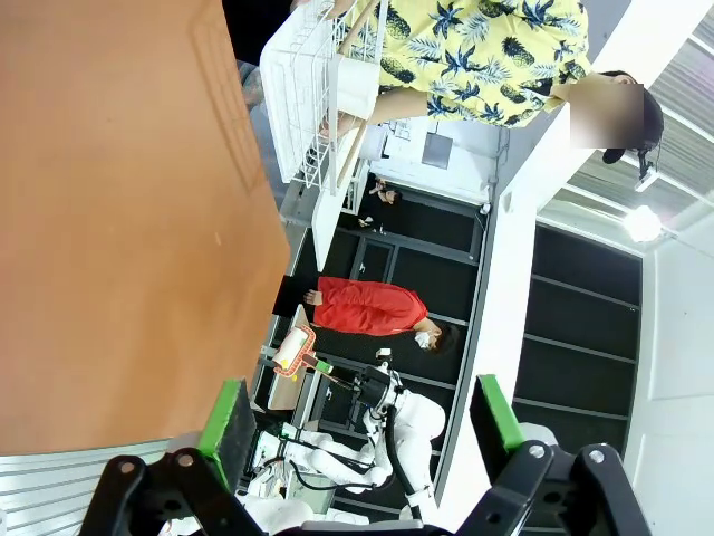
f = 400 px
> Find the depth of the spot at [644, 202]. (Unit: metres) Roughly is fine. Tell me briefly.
It's about 3.2 m away.
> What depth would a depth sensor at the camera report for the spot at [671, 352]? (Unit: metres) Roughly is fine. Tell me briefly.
It's roughly 2.9 m from the lens.
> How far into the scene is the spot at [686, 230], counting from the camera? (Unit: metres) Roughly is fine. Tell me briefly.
It's 3.0 m away.
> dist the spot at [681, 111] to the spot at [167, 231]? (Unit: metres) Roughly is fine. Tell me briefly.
Around 3.3 m.
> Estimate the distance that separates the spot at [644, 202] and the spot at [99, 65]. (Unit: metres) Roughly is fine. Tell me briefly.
Estimated: 4.2 m.
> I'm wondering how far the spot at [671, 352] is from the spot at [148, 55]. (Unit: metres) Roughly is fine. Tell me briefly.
approx 4.2 m
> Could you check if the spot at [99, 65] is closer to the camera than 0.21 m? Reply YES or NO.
NO
